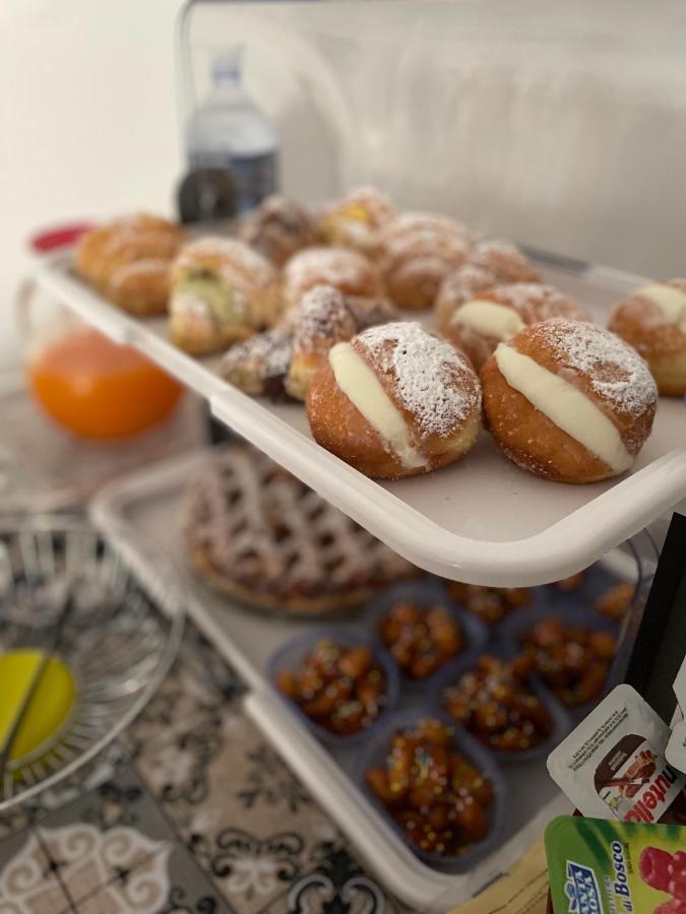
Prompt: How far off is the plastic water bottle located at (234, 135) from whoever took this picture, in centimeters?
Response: The camera is 109 cm from the plastic water bottle located at (234, 135).

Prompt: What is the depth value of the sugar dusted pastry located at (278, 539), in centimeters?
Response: Depth: 102 cm.

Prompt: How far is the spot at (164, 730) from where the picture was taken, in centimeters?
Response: 91 cm or so.

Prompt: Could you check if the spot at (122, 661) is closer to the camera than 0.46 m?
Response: No.

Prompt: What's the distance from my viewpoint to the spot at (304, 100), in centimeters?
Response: The depth is 106 cm.

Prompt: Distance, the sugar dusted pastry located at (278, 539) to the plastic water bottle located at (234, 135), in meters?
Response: Roughly 0.40 m.

